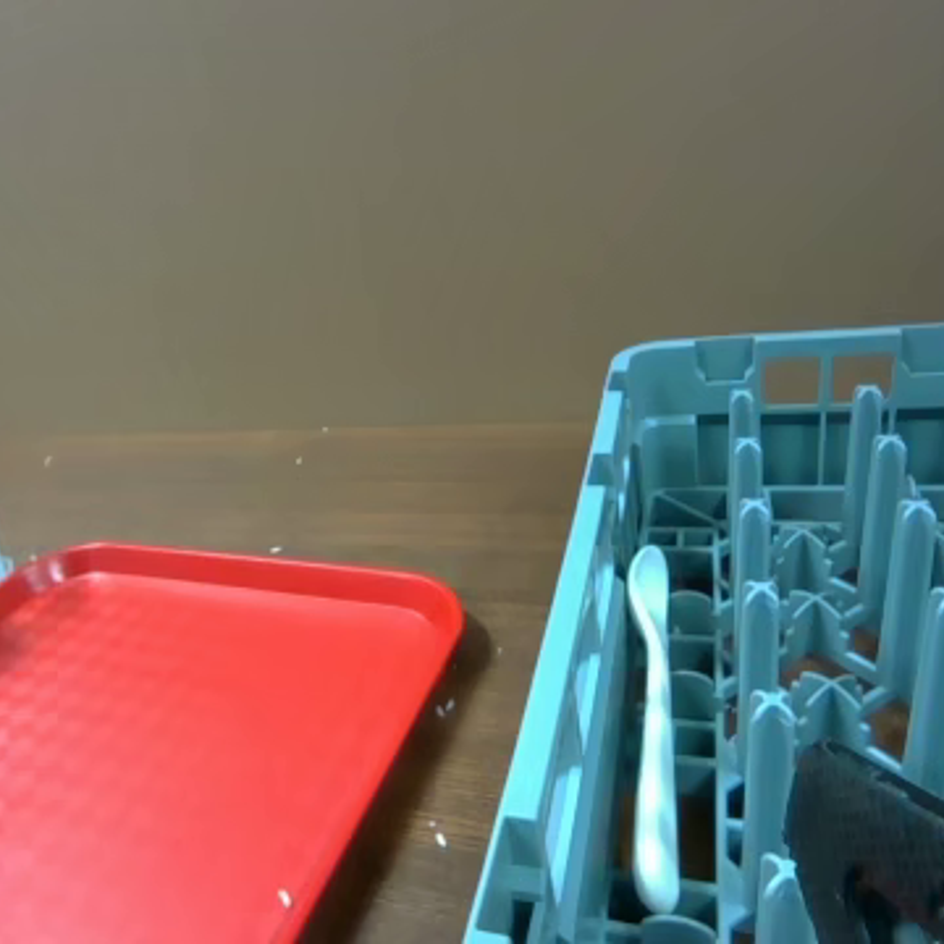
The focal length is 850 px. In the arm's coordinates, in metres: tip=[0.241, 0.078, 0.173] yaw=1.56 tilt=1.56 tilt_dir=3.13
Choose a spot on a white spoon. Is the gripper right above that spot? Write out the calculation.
White spoon: pixel (646, 575)
Going straight down, the gripper lands: below the picture
Error right in the picture ~ 0.085 m
Error up in the picture ~ 0.226 m
Picture right, in the arm's axes = (cos(yaw), sin(yaw)) = (cos(1.56), sin(1.56)) = (0.011, 1.000)
Picture up, in the arm's axes = (-sin(yaw), cos(yaw)) = (-1.000, 0.011)
Move = error right * picture right + error up * picture up = 0.085 * (0.011, 1.000) + 0.226 * (-1.000, 0.011) = (-0.225, 0.087) m
Target = tip + move = (0.241, 0.078) + (-0.225, 0.087) = (0.016, 0.165) m
Distance to move = sqrt((-0.225)**2 + 0.087**2) = 0.241 m
Lined up (within 0.02 m)? 0.241 >= 0.02, so no
